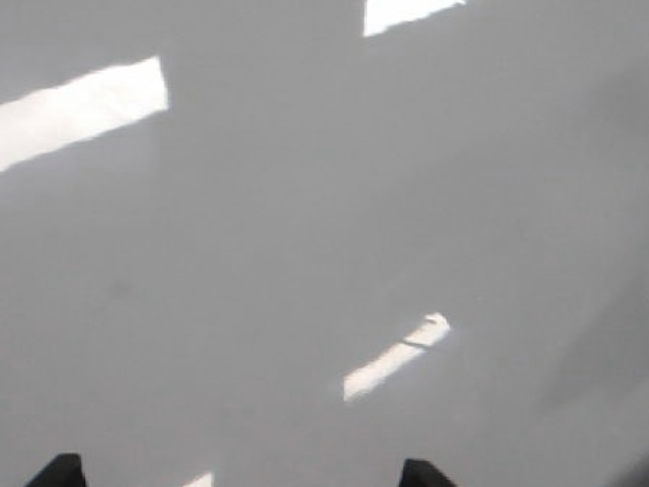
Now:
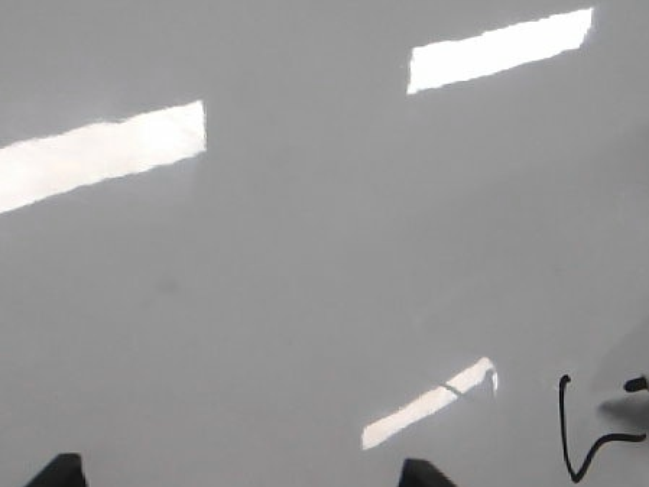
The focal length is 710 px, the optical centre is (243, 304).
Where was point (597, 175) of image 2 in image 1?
[557, 115]
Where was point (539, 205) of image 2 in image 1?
[501, 150]
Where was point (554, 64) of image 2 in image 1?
[509, 2]
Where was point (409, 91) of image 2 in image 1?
[365, 39]
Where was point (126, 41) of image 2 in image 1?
[64, 1]
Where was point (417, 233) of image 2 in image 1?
[380, 188]
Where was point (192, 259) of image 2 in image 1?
[153, 231]
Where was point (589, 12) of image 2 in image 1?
out of view
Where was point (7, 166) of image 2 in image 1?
out of view
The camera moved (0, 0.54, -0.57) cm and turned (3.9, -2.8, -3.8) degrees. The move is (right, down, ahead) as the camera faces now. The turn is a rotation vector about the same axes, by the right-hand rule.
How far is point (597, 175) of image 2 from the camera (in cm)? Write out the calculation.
Match in image 1: (557, 115)
Lens distortion: small
Corrected for the turn = (557, 115) rotated by (-3.9, 2.8, 3.8) degrees = (605, 184)
Parallax in y = 184 - 175 = 9 px, too small to triangulate
Estimated depth ≈ 30.5 cm
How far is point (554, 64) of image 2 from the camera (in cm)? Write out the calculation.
Match in image 1: (509, 2)
Lens distortion: small
Corrected for the turn = (509, 2) rotated by (-3.9, 2.8, 3.8) degrees = (560, 71)
Parallax in y = 71 - 64 = 7 px, too small to triangulate
Estimated depth ≈ 31.1 cm
